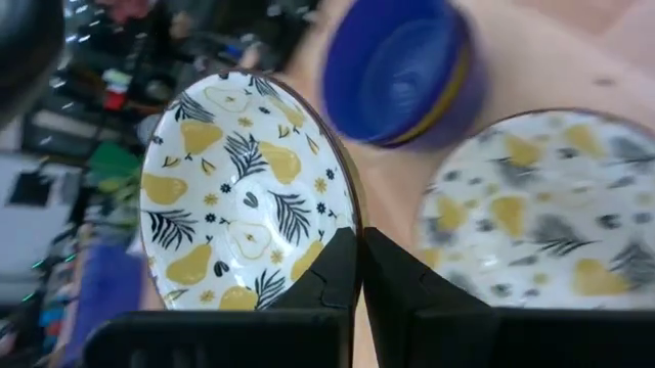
the point at (626, 264) distance from lens - 0.155 meters
the point at (166, 201) distance from lens - 0.155 meters
the point at (297, 292) distance from lens - 0.064 meters
the point at (220, 95) distance from lens - 0.137 meters
